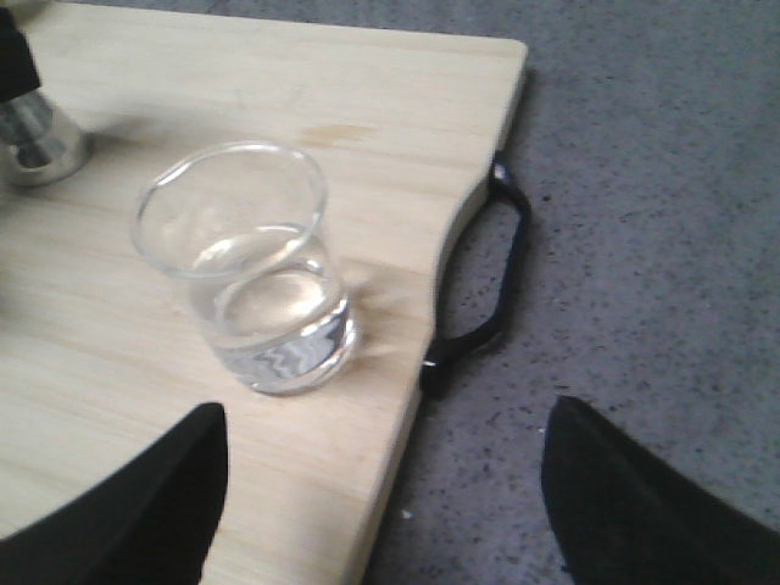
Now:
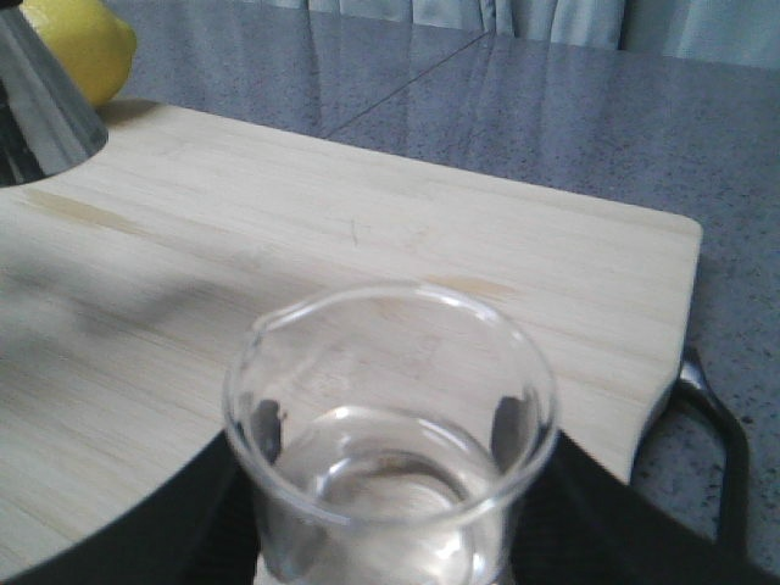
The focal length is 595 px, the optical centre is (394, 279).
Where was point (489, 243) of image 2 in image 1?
[353, 92]
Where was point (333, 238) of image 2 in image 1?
[223, 109]
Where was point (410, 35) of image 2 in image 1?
out of view
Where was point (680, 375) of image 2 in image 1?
[493, 174]
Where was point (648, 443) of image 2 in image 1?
[472, 226]
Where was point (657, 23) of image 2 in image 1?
out of view
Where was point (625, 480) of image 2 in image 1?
[439, 252]
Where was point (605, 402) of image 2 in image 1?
[430, 202]
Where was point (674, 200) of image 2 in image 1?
[523, 22]
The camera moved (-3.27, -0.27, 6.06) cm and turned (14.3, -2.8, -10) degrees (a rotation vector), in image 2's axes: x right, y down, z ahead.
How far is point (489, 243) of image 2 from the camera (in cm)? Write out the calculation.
Same point in image 1: (353, 92)
Lens distortion: small
With the camera's turn undone = (353, 92) rotated by (-14.3, 2.8, 10) degrees = (402, 244)
Parallax in x = 402 - 489 = -87 px
Pixels from centre = 402 - 394 = 8 px
Depth = (focal length * move right - pixels from centre * move ahead) / parallax = (595 * (-3.27) - 8 * 6.06) / (-87) = (-1945.65 - 48.48) / (-87) = -1994.13 / (-87) = 22.9 cm
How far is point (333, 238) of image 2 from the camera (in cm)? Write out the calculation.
Same point in image 1: (223, 109)
Lens distortion: small
With the camera's turn undone = (223, 109) rotated by (-14.3, 2.8, 10) degrees = (278, 239)
Parallax in x = 278 - 333 = -55 px
Pixels from centre = 278 - 394 = -116 px
Depth = (focal length * move right - pixels from centre * move ahead) / parallax = (595 * (-3.27) - (-116) * 6.06) / (-55) = (-1945.65 - (-702.96)) / (-55) = -1242.69 / (-55) = 22.6 cm
